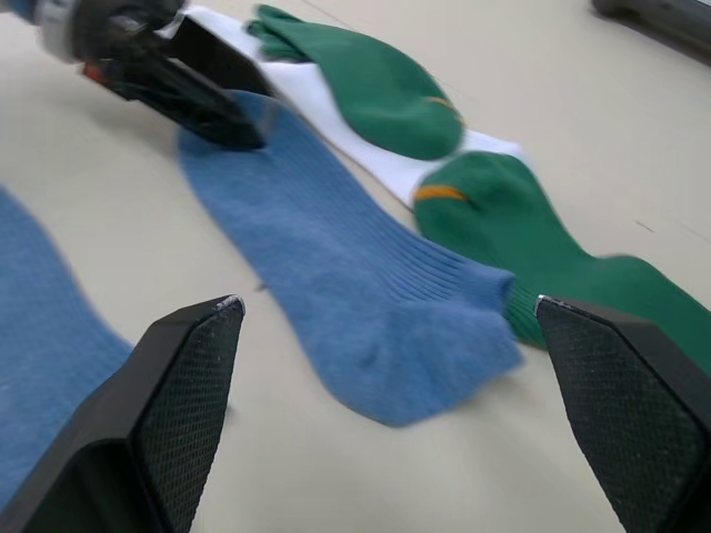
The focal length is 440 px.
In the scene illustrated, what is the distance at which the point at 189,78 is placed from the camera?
222 mm

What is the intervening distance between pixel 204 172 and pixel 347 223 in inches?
3.29

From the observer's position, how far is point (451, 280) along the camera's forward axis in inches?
8.04

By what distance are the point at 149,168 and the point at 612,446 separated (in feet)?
0.785

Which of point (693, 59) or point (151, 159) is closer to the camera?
point (151, 159)

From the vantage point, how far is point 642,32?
1.439ft

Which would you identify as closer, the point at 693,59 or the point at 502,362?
the point at 502,362

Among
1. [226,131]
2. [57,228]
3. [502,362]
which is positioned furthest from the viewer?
[226,131]

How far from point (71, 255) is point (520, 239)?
0.700 ft

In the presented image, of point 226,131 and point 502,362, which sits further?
point 226,131

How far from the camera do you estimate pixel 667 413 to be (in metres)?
0.061

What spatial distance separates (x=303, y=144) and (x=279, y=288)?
0.334ft

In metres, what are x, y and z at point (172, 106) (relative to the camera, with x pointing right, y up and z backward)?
(-0.098, 0.085, -0.230)

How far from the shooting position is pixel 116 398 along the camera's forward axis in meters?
0.061

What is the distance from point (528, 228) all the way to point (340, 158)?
0.114 metres

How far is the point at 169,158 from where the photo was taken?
0.242 metres

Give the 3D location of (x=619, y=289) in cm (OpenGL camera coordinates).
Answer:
(11.7, -1.1, -19.3)

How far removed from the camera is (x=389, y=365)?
175 millimetres

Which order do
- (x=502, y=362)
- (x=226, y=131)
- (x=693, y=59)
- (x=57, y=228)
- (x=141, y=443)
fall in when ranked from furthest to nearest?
(x=693, y=59) > (x=226, y=131) > (x=57, y=228) > (x=502, y=362) > (x=141, y=443)

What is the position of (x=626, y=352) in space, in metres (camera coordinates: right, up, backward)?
(0.044, -0.014, -0.070)

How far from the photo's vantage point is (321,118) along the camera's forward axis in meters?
0.276

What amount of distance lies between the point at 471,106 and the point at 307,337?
0.220 meters

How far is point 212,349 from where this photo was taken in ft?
0.273
